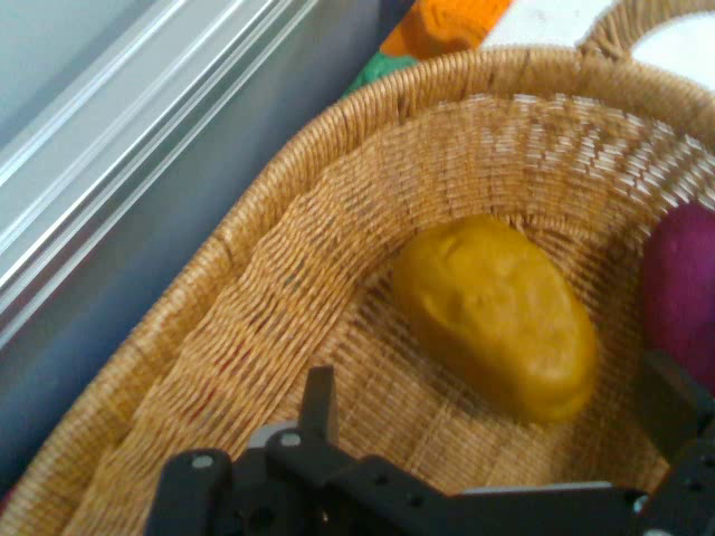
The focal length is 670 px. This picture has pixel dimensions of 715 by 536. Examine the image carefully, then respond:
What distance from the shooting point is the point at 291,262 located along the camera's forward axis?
0.28 metres

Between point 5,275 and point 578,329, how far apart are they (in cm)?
28.8

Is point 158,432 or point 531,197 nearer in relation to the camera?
point 158,432

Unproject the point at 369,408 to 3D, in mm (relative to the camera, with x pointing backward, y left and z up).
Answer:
(-284, -5, -59)

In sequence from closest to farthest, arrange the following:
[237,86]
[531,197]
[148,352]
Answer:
[148,352] < [531,197] < [237,86]

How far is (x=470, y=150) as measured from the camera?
30.9 centimetres

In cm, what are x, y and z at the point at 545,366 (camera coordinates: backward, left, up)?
(-25.8, -7.1, -3.8)

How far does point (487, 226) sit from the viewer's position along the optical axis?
277 mm

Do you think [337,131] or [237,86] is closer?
[337,131]

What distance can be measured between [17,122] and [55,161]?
2.7 cm

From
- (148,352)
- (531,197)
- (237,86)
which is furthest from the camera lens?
(237,86)

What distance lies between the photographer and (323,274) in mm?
289

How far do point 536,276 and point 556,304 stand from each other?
0.044ft

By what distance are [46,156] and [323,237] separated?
17.7cm

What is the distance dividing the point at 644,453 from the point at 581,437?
0.99 inches

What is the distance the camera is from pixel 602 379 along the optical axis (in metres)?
0.30

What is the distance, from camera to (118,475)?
229 millimetres

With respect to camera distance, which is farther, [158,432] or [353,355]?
[353,355]

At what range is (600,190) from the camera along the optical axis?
316mm

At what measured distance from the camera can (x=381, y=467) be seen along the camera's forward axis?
0.11 metres

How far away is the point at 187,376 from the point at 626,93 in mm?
212

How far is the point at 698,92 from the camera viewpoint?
280 mm

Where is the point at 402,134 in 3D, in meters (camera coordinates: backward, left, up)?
(-0.290, -0.019, 0.057)
